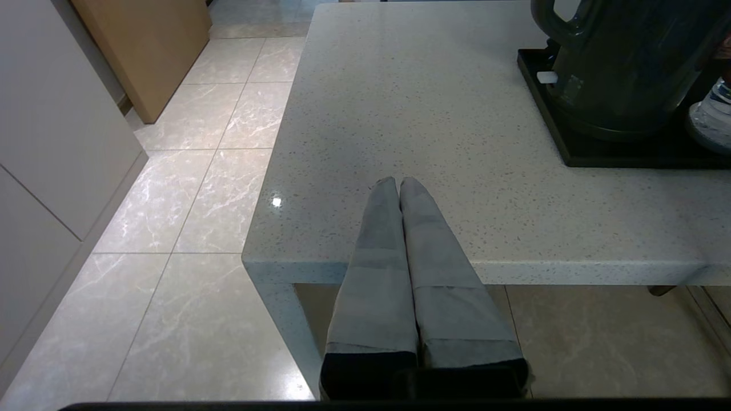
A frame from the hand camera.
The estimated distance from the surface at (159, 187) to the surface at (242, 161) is 36.6 cm.
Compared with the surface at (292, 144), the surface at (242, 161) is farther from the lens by 127.2 cm.
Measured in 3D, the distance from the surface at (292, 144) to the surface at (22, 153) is 119.9 cm.
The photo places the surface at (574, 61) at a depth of 40.5 cm.
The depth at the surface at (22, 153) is 114.8 cm.
